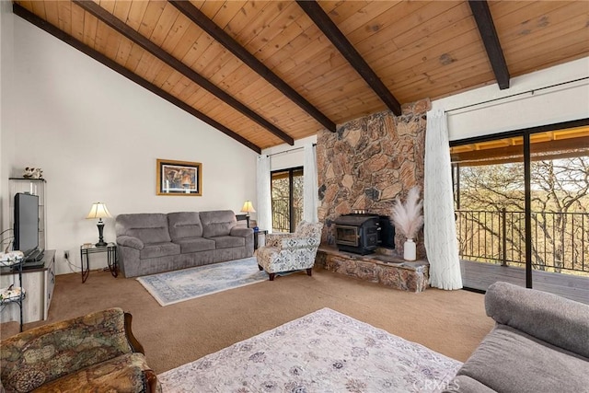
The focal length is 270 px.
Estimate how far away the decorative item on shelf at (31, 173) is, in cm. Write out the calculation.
Edges: (23, 171), (43, 174)
Physical size ≈ 27.7 cm
Size in pixels = √((43 − 23)² + (174 − 171)²) = 20 px
Distance from the camera = focal length × physical size / size in pixels = 270 × 27.7 / 20 = 373.9 cm
